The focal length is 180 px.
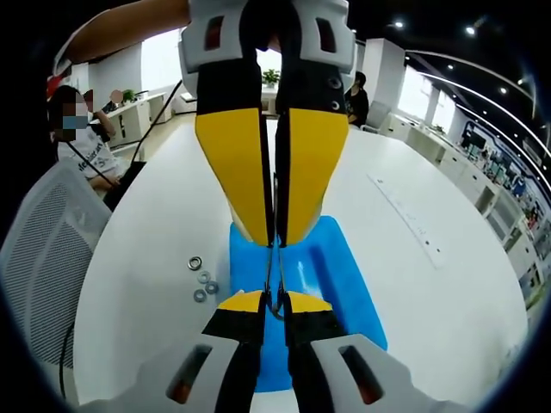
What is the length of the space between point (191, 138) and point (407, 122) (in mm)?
3186

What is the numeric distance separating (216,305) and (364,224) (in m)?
0.26

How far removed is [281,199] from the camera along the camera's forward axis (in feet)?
0.21

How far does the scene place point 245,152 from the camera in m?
0.06

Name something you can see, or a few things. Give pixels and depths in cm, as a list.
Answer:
- container (344, 275): 17.3 cm

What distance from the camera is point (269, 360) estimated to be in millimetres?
129

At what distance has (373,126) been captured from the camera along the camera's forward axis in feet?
6.06

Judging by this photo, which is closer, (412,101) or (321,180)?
(321,180)

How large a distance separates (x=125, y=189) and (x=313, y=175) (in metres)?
0.89

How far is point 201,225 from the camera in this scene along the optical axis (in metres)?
0.25

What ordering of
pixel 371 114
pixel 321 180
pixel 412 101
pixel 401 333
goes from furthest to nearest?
pixel 412 101 > pixel 371 114 > pixel 401 333 > pixel 321 180

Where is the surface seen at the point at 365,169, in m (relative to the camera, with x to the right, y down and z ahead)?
(0.243, -0.114, 0.451)

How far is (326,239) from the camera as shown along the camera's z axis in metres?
0.22

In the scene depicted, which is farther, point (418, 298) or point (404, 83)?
point (404, 83)

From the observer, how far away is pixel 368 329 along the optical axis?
0.402ft

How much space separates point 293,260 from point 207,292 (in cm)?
11.1

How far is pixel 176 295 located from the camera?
0.554 feet

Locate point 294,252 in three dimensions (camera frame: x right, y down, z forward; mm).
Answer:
(22, 55, 231)
